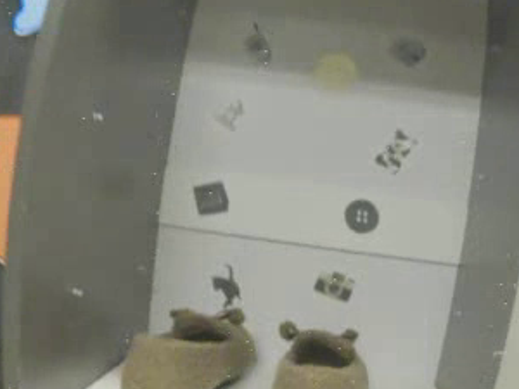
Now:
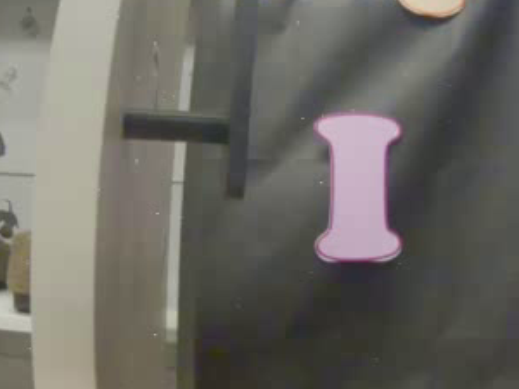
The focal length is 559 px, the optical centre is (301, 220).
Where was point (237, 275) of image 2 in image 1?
hidden
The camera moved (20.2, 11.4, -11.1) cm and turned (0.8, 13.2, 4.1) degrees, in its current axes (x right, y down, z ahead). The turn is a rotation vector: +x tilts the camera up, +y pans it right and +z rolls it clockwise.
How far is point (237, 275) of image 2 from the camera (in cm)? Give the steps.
Same point in image 1: hidden, so can't triangulate
Estimated depth ~ 105.5 cm
